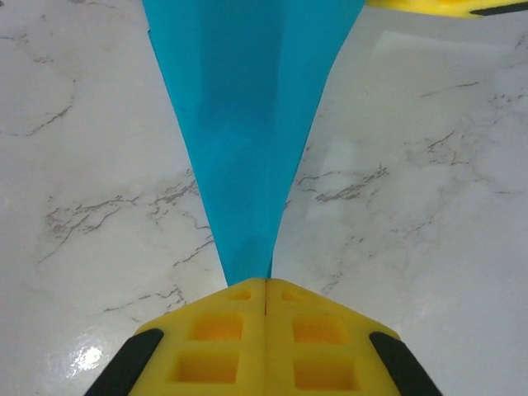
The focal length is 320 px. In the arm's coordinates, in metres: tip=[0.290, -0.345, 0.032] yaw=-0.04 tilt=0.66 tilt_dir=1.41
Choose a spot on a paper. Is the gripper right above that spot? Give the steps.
Paper: at (248, 124)
Going straight down, the gripper lands at: (261, 287)
Gap right in the picture ≈ -0.005 m
Gap up in the picture ≈ 0.059 m
Picture right, in the arm's axes = (cos(yaw), sin(yaw)) = (cos(-0.04), sin(-0.04)) = (0.999, -0.040)
Picture up, in the arm's axes = (-sin(yaw), cos(yaw)) = (0.040, 0.999)
Move = gap right × picture right + gap up × picture up = -0.005 × (0.999, -0.040) + 0.059 × (0.040, 0.999) = (-0.003, 0.059) m
Goal = tip + move = (0.290, -0.345) + (-0.003, 0.059) = (0.287, -0.286) m
Length of the move = √((-0.003)² + 0.059²) = 0.059 m
Lined up (within 0.02 m)? 0.059 ≥ 0.02, so no
